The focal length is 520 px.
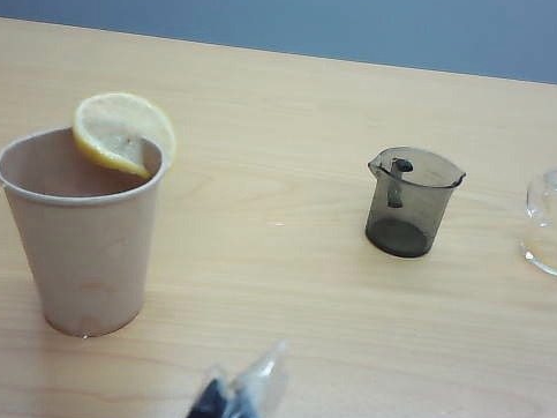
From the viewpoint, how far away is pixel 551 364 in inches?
12.17

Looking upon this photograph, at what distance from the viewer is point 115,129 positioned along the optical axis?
0.277 metres

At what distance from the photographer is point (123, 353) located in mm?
277

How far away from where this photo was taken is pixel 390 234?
1.212 ft

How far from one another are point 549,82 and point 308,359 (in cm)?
67.7

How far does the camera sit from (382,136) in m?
0.546

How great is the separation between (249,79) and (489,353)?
44.2 centimetres

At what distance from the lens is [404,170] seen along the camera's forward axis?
1.288 ft

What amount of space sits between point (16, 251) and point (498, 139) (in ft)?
1.607

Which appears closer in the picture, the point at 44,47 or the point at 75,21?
the point at 44,47

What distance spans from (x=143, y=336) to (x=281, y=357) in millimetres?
76

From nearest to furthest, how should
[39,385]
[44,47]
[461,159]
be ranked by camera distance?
[39,385] < [461,159] < [44,47]

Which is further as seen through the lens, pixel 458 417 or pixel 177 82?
pixel 177 82

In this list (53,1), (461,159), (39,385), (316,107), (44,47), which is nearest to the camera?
(39,385)

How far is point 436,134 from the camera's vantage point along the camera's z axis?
22.41 inches

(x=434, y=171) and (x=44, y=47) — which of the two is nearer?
(x=434, y=171)

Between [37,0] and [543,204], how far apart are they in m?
0.667

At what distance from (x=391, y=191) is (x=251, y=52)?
0.449 metres

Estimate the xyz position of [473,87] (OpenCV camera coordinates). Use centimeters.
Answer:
(26.9, -16.8, 72.2)

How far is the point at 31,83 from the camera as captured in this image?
54.7 cm

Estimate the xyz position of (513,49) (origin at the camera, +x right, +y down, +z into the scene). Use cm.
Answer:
(33.5, -22.8, 74.5)

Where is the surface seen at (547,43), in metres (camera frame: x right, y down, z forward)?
(0.381, -0.235, 0.741)

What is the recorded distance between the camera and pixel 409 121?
0.592 metres
